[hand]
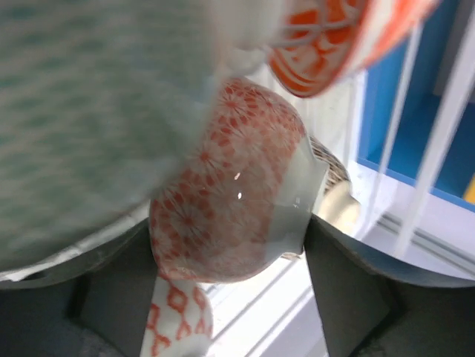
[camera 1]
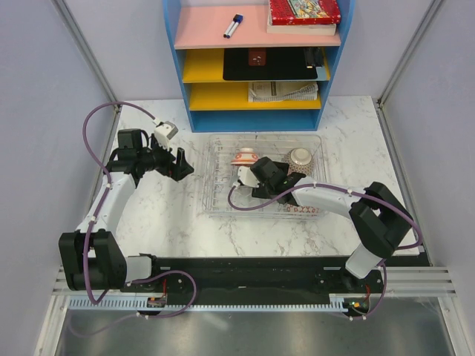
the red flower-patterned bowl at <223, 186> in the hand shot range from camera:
103 mm
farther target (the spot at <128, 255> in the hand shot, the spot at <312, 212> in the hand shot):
the spot at <312, 212> in the hand shot
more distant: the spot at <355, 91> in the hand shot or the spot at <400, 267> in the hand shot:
the spot at <355, 91> in the hand shot
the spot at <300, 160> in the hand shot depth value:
116 mm
